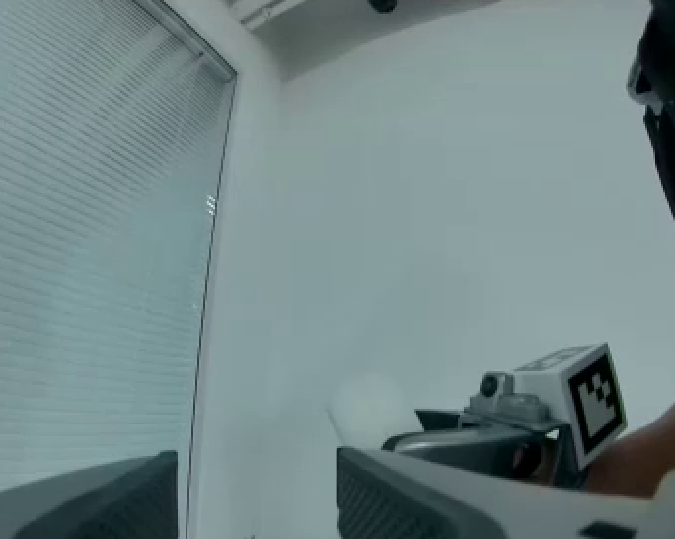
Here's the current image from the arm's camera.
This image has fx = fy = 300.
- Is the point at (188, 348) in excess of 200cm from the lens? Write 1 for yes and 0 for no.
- 0
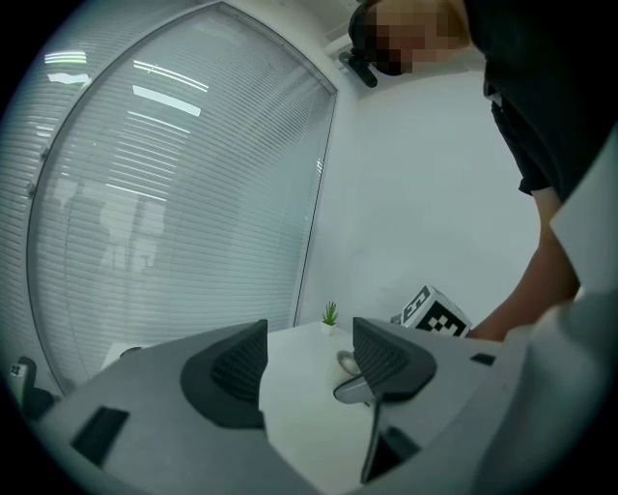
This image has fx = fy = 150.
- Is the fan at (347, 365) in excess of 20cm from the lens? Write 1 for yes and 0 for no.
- 1
